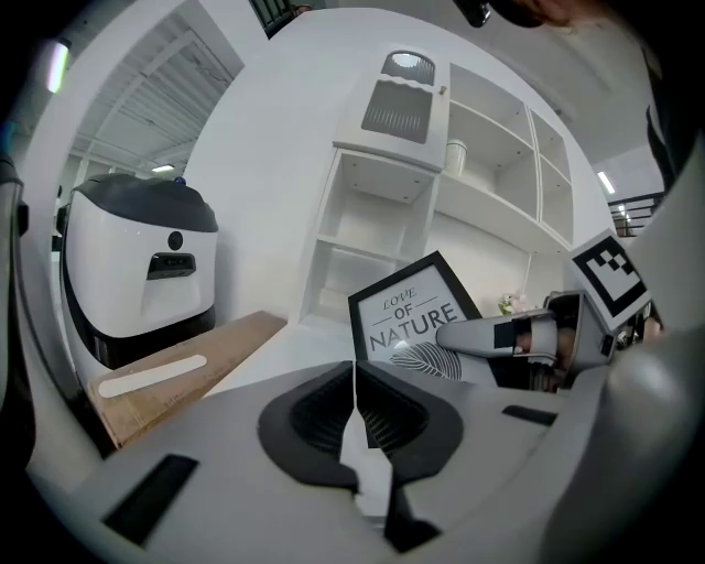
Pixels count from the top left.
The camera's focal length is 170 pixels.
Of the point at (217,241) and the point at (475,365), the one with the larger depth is the point at (217,241).
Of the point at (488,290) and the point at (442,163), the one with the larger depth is the point at (488,290).
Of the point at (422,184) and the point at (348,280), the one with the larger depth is the point at (348,280).
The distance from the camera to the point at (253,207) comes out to 66.9 cm.
